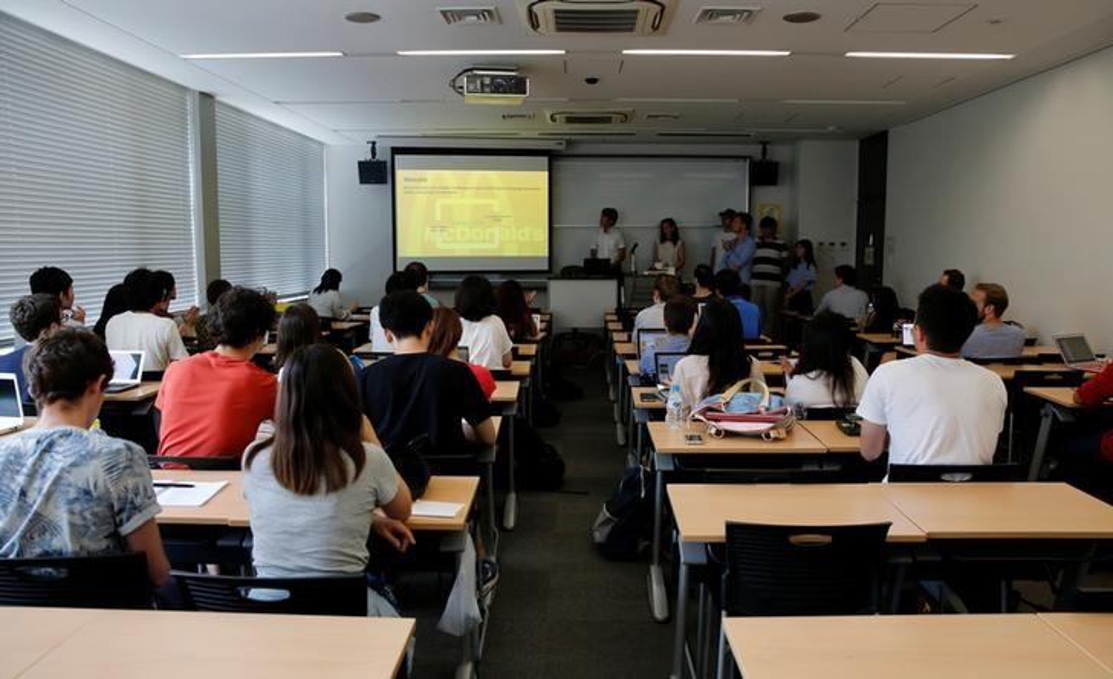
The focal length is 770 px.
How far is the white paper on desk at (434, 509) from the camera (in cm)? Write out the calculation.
Endpoints: (412, 507), (459, 511)
Actual span: about 15.5 cm
Apparent span = sqrt((459 - 412)^2 + (511 - 507)^2) = 47 px
Depth = focal length * actual span / apparent span = 770 * 15.5 / 47 = 253.9 cm
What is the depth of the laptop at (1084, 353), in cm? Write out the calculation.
Endpoints: (1061, 335), (1097, 372)
Actual span: about 36.9 cm
Apparent span = sqrt((1097 - 1061)^2 + (372 - 335)^2) = 52 px
Depth = focal length * actual span / apparent span = 770 * 36.9 / 52 = 546.4 cm
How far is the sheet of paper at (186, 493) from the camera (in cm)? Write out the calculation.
Endpoints: (153, 485), (226, 485)
Actual span: about 24.6 cm
Apparent span = 226 - 153 = 73 px
Depth = focal length * actual span / apparent span = 770 * 24.6 / 73 = 259.5 cm
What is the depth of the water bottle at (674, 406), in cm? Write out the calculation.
Endpoints: (675, 384), (673, 427)
Actual span: about 19.7 cm
Apparent span = sqrt((675 - 673)^2 + (427 - 384)^2) = 43 px
Depth = focal length * actual span / apparent span = 770 * 19.7 / 43 = 352.8 cm
